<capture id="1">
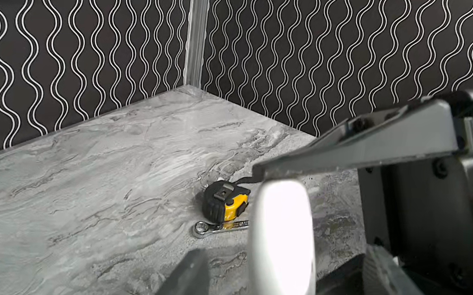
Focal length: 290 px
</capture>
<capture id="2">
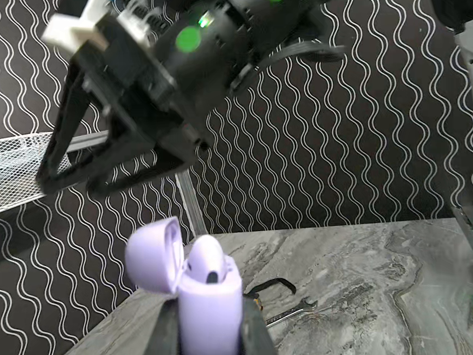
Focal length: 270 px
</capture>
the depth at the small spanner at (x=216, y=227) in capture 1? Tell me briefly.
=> Roughly 47.1 centimetres from the viewpoint.
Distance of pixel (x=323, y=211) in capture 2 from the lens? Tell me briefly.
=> I'd estimate 80.0 centimetres.
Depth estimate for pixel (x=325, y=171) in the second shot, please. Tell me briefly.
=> Close to 76.1 centimetres.
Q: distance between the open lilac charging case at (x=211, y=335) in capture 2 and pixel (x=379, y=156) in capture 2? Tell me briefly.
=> Best guess: 71.2 centimetres.
